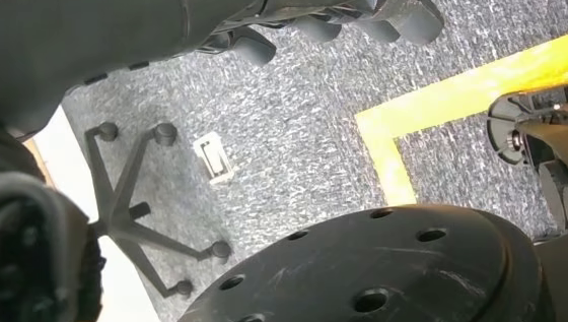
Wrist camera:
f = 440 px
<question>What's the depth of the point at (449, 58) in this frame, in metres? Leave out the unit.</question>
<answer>0.472</answer>
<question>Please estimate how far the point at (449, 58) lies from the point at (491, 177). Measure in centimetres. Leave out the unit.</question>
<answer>14.3</answer>
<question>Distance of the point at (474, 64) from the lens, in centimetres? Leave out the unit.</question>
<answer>45.9</answer>
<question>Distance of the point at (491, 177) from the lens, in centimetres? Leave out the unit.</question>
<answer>47.9</answer>
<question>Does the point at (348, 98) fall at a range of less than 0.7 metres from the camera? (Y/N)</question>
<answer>Y.</answer>
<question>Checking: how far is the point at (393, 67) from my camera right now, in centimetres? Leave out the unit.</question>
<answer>51.3</answer>
